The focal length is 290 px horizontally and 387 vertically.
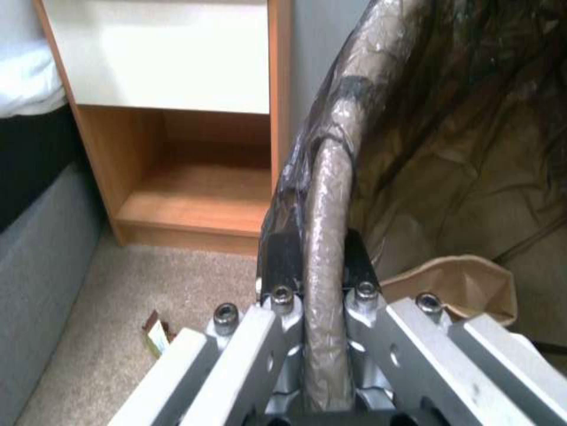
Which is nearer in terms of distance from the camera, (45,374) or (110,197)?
(45,374)

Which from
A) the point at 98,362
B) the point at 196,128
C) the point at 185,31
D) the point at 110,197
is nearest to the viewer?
the point at 185,31

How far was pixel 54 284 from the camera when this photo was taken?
53.5cm

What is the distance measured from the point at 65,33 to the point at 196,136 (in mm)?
421

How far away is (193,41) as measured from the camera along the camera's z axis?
440 mm

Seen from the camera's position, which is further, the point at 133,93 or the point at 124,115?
the point at 124,115

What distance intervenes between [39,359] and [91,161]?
285 millimetres

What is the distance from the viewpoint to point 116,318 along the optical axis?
22.90 inches

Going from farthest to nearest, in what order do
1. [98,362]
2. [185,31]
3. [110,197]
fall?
[110,197], [98,362], [185,31]

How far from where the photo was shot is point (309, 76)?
784mm

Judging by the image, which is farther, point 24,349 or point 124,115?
point 124,115

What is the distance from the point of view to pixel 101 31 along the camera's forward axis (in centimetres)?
44.7

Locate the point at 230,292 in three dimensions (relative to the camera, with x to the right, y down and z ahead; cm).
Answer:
(-11.4, 13.2, 62.8)

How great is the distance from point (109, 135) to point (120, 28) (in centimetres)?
23.1

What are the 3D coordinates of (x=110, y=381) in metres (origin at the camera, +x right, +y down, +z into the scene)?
(-0.304, 0.226, 0.505)

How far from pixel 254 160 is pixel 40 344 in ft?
1.82

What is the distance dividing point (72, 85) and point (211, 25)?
27.1 centimetres

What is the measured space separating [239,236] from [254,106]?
26.7 centimetres

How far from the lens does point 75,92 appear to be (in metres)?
0.50

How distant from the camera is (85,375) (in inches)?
20.04

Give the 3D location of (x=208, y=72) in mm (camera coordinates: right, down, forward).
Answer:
(-118, -166, 460)

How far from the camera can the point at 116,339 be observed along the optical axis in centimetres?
55.5

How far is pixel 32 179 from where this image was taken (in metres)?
0.48
